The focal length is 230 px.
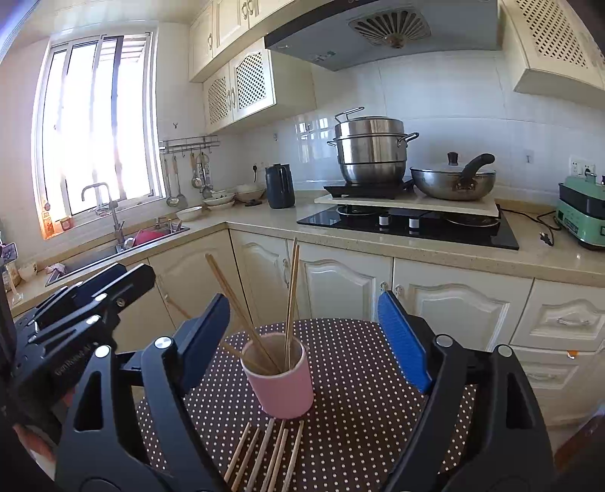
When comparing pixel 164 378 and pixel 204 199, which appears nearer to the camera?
pixel 164 378

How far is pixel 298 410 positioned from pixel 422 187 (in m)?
0.716

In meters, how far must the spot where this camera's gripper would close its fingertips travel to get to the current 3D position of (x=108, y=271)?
0.169

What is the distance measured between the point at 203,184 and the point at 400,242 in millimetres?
1415

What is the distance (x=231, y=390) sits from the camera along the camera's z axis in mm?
308

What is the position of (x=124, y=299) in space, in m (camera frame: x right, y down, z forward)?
(-0.112, 0.041, 0.109)

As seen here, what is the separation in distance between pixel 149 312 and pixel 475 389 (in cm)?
113.2

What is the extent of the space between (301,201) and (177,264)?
77.2cm

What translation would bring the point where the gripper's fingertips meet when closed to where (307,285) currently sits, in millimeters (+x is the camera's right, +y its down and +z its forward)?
(13, 162, 747)

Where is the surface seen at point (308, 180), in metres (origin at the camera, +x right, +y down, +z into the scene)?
(0.028, -0.336, 1.482)

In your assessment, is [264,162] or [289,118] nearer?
[289,118]

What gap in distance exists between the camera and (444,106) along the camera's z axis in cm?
80.4

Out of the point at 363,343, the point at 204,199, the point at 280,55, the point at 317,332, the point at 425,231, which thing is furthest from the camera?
the point at 204,199

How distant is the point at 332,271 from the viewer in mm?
771

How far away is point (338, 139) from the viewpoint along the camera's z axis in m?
0.830

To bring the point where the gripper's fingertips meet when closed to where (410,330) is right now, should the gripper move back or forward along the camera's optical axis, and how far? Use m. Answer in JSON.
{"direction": "back", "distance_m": 0.050}

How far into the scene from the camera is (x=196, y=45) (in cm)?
113.3

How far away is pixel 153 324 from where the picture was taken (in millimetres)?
845

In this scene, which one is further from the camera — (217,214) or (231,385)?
(217,214)

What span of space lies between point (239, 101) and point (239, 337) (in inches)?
49.96

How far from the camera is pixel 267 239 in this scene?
945 millimetres

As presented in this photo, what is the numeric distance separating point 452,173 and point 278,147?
1.238 meters

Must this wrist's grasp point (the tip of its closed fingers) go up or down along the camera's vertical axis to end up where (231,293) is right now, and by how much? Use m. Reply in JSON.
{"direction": "down", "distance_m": 0.045}

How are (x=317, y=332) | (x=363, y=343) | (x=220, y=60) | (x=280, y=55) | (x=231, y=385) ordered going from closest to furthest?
(x=231, y=385), (x=363, y=343), (x=317, y=332), (x=280, y=55), (x=220, y=60)

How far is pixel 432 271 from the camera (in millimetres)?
537

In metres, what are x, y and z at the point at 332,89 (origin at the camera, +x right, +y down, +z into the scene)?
(0.157, -0.812, 1.137)

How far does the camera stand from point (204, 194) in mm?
1548
